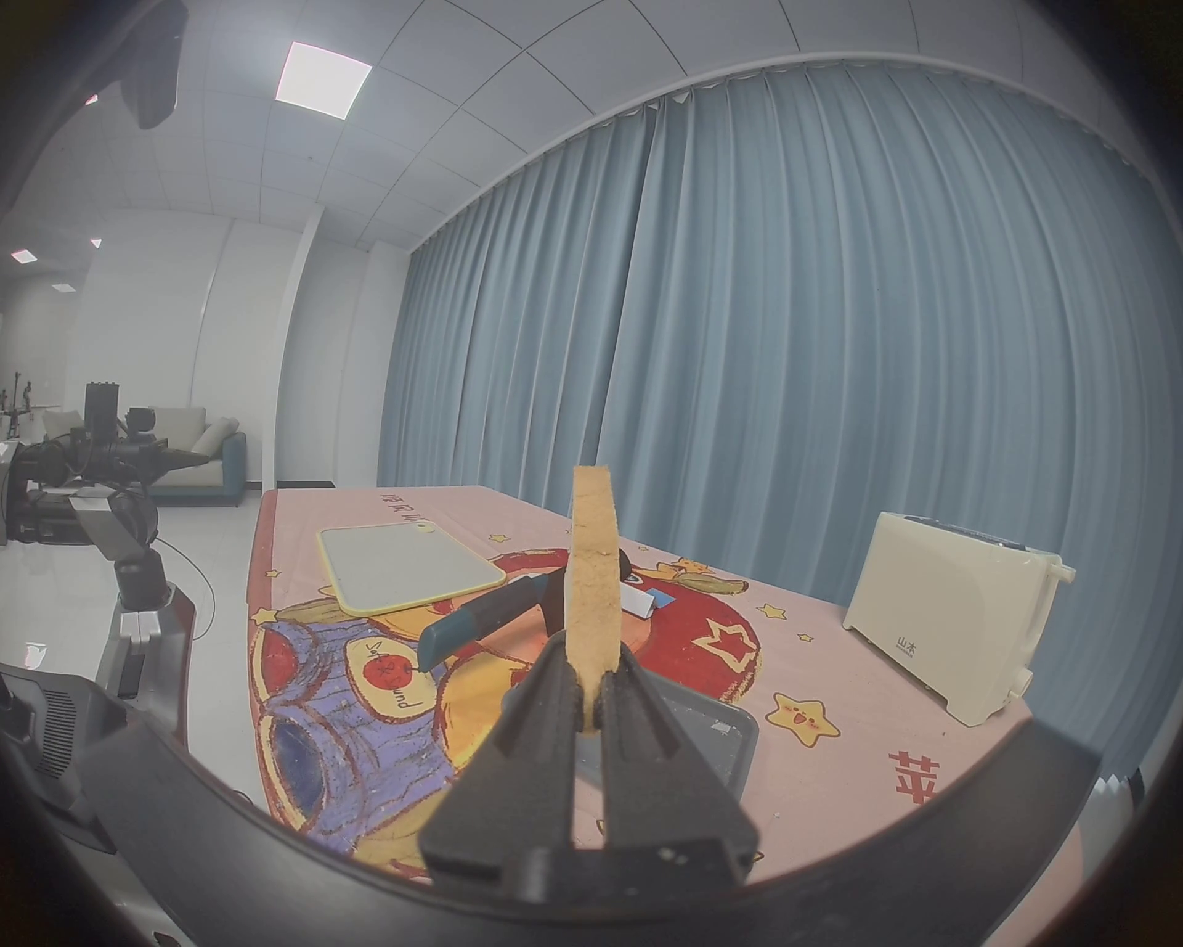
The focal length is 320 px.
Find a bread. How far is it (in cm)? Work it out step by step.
Position in the image: (594, 566)
Endpoints: (565, 598), (620, 598)
Apparent span = 620 − 565 = 55 px
Real span ≈ 1.4 cm
Distance from the camera = focal length × real span / apparent span = 320 × 1.4 / 55 = 8.1 cm
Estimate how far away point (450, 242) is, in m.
2.302
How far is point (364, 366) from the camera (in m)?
2.899
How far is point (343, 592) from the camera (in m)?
0.260
